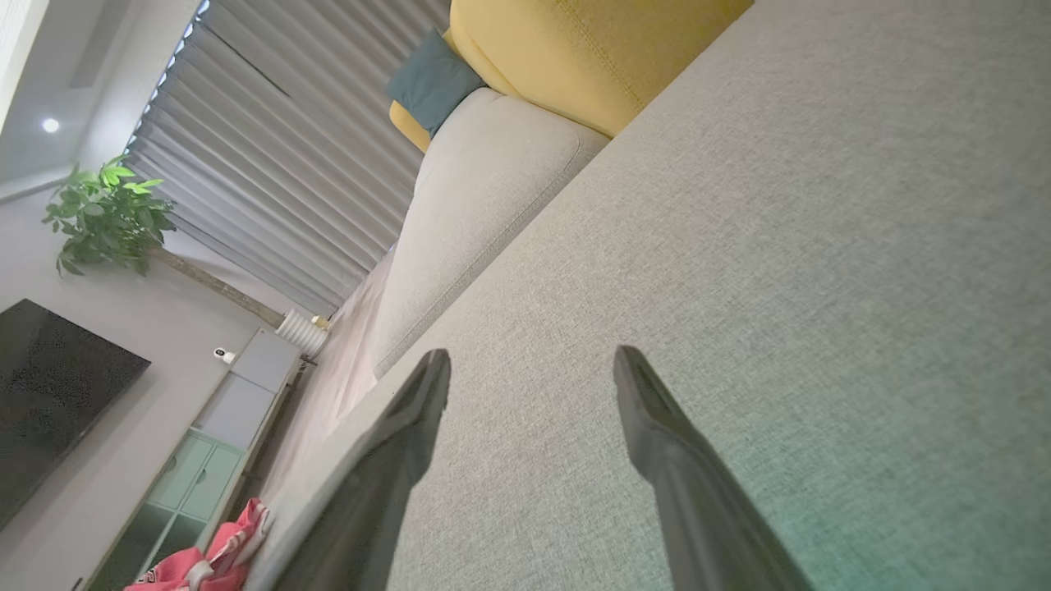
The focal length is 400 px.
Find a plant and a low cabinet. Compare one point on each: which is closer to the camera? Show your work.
Plant: pixel (107, 217), depth ≈ 262.4 cm
Low cabinet: pixel (222, 428), depth ≈ 227.4 cm
Comparison: 227.4 < 262.4
Closer to the camera: low cabinet
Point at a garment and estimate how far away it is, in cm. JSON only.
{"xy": [204, 563], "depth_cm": 41.0}
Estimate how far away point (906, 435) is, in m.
0.108
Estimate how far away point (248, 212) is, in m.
3.460
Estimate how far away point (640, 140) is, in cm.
31.5
